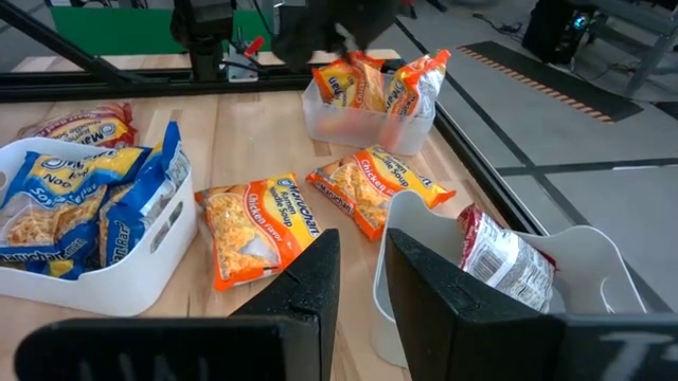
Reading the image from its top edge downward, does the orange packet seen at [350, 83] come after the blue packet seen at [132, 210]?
No.
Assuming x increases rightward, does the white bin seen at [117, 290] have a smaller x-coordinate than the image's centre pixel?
Yes.
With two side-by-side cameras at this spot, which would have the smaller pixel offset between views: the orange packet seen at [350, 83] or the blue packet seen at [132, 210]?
The orange packet.
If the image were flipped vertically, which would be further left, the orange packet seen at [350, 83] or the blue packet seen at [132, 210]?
The blue packet.
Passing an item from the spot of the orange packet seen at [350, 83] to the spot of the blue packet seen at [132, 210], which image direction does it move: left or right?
Left.
